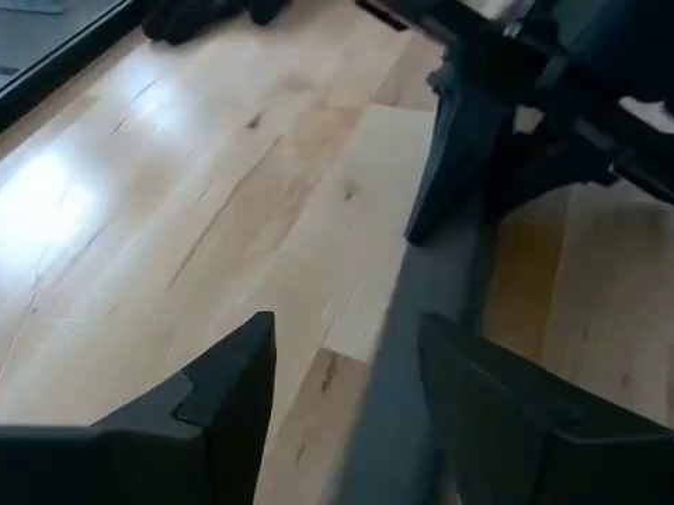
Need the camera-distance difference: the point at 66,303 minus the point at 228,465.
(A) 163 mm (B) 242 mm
(A)
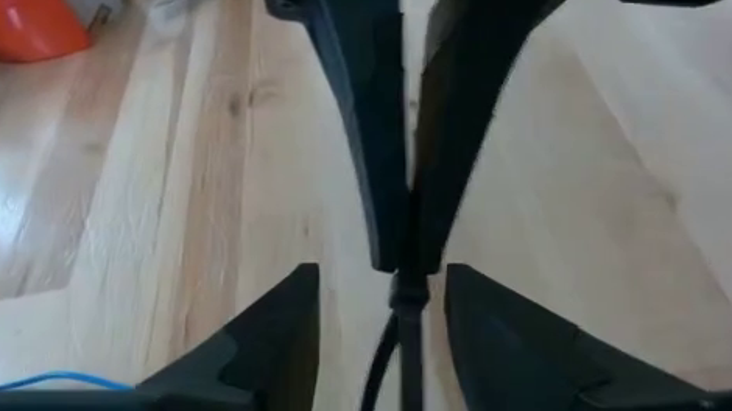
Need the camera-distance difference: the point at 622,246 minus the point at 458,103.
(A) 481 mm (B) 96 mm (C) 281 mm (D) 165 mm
(B)
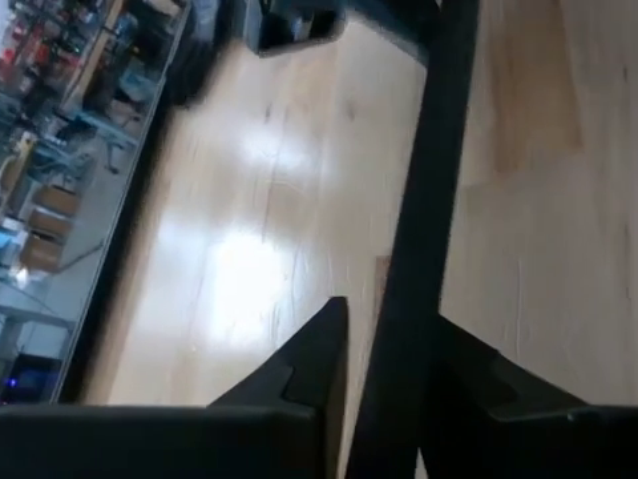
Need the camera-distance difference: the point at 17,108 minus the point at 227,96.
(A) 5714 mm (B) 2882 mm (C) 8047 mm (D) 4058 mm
(B)
